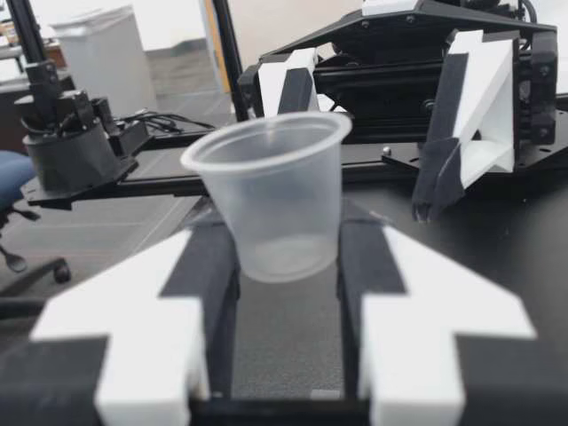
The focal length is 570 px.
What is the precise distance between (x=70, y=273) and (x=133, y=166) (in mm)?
1586

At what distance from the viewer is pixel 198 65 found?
5.325m

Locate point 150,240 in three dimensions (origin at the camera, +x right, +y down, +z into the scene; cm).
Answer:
(-55.2, 8.4, 238.8)

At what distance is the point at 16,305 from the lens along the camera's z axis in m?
1.919

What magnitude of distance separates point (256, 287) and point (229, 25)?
1.441ft

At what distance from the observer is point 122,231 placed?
8.295 ft

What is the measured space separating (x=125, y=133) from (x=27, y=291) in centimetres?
158.4

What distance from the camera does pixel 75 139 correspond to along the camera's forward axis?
724 mm

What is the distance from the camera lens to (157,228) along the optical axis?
249.1 centimetres

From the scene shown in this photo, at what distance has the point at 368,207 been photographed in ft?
1.879

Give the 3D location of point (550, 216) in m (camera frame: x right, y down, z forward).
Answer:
(0.234, -0.004, 0.491)

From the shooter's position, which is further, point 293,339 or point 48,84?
point 48,84

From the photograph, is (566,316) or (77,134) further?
(77,134)

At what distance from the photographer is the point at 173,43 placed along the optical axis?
533.9cm

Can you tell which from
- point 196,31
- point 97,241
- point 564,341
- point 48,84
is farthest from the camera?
point 196,31

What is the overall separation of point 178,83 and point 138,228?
2.877m

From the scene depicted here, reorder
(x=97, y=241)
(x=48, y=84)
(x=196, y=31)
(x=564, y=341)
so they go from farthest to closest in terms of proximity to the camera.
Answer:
1. (x=196, y=31)
2. (x=97, y=241)
3. (x=48, y=84)
4. (x=564, y=341)

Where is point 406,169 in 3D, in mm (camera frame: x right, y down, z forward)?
(131, -54, 593)

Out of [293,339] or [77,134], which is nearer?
[293,339]

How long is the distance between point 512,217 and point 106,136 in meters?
0.561

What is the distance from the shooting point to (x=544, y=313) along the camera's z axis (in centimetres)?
38.1

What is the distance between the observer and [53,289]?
2.132 meters

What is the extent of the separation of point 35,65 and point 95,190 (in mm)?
170
